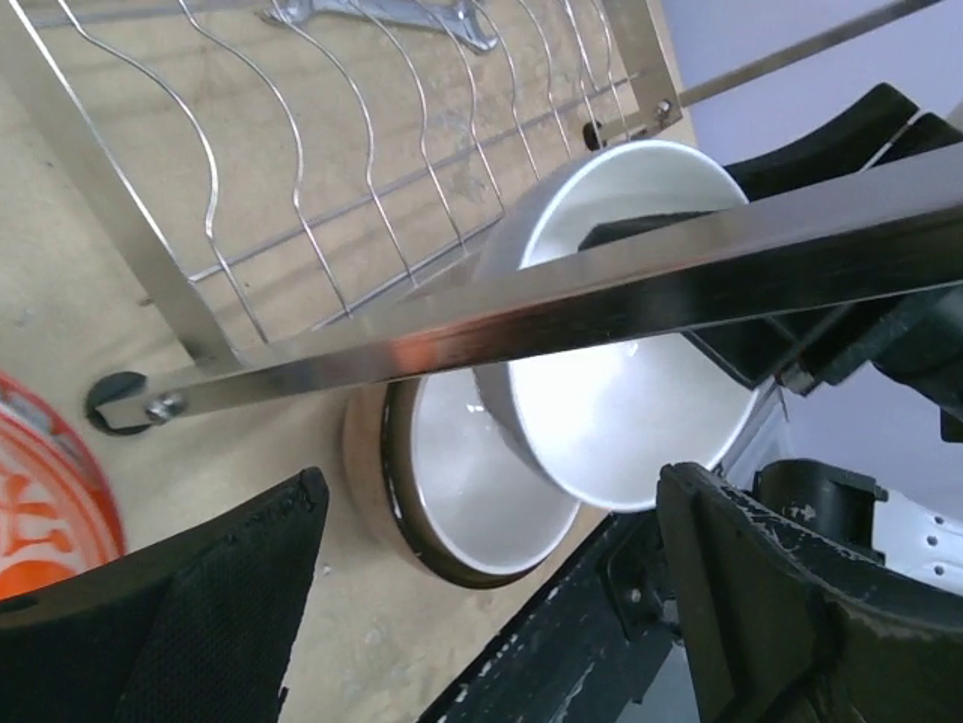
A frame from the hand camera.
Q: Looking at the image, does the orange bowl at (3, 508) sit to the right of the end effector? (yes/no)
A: No
